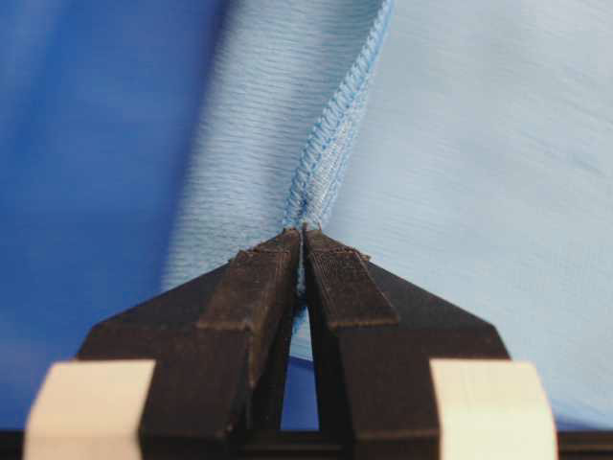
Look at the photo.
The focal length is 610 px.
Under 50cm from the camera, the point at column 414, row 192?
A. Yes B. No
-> A
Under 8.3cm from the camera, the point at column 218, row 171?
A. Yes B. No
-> B
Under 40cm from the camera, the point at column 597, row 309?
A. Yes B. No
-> A
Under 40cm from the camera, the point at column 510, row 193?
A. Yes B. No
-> A
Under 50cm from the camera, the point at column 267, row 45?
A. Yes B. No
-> A
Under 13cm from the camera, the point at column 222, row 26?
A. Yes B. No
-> B
